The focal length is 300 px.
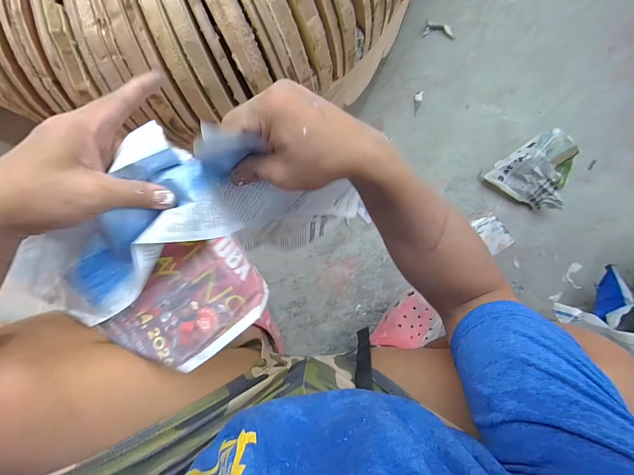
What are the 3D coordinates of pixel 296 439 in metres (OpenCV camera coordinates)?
(-0.019, 0.184, 0.271)

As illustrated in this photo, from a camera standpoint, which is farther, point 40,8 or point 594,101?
point 594,101

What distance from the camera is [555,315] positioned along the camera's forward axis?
1.895ft

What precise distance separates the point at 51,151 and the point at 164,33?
0.18 m

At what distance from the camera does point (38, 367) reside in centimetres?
22.9

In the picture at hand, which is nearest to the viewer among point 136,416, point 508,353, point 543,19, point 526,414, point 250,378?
point 526,414

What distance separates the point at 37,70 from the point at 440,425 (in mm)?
532

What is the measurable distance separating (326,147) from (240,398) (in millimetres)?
324

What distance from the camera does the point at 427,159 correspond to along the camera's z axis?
0.62 m

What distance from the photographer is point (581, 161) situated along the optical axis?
2.048 feet

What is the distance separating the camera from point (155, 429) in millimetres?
290

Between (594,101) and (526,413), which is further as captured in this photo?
(594,101)

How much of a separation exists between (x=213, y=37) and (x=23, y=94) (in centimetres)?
24.4

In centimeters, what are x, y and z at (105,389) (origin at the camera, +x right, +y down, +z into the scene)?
(-19.1, 13.7, 26.8)

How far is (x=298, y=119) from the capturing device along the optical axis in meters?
0.20

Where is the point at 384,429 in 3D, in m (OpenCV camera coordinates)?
(0.055, 0.157, 0.243)

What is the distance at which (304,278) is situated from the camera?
63.4 cm

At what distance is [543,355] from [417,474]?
130 millimetres

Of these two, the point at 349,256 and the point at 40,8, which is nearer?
the point at 40,8

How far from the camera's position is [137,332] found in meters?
0.28

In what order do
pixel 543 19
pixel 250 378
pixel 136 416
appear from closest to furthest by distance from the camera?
pixel 136 416 < pixel 250 378 < pixel 543 19

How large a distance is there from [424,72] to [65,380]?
2.333 ft

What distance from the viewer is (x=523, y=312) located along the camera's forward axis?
0.852 feet
